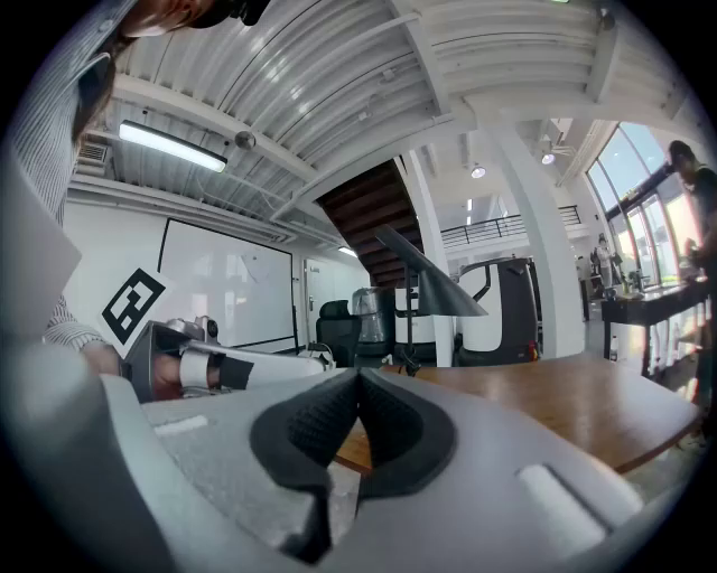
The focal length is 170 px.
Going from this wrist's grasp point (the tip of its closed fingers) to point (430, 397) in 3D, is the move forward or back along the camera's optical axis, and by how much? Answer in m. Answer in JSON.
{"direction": "back", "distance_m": 0.036}

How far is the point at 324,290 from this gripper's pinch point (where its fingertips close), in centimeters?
419.0

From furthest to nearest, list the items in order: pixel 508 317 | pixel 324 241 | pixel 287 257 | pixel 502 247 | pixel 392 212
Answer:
pixel 502 247 > pixel 324 241 > pixel 392 212 > pixel 287 257 > pixel 508 317

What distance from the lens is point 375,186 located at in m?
2.099

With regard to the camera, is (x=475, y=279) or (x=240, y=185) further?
(x=240, y=185)

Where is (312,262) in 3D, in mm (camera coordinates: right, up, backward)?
(-1121, 573, -3969)

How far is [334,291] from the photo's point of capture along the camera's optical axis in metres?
4.511

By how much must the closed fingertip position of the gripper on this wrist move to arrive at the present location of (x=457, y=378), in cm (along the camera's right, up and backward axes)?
(40.6, -32.1, -47.0)

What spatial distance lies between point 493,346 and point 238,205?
12.769 feet

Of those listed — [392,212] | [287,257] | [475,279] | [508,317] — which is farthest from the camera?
[392,212]

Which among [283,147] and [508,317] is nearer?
[508,317]

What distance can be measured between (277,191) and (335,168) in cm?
113.3

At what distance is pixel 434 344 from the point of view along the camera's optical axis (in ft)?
6.282

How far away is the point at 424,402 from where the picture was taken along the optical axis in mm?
69

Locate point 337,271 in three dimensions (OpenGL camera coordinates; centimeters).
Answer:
(-58.3, 41.5, -469.0)

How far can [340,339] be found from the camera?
4.676ft

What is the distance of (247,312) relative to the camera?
1302 mm

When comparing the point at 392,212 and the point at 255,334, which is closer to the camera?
the point at 255,334

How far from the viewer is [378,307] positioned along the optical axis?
2397 millimetres

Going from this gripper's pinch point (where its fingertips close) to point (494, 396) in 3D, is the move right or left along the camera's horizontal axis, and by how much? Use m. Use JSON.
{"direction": "right", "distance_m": 0.438}

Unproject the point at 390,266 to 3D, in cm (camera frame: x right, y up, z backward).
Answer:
(57.4, 34.9, -301.4)

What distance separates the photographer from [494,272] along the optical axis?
124.3 centimetres

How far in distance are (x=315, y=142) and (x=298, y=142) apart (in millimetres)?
191

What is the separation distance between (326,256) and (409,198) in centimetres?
279.1

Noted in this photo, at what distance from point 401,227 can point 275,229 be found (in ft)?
7.169

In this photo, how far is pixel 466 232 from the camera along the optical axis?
574.0 cm

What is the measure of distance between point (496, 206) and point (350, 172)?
7.217m
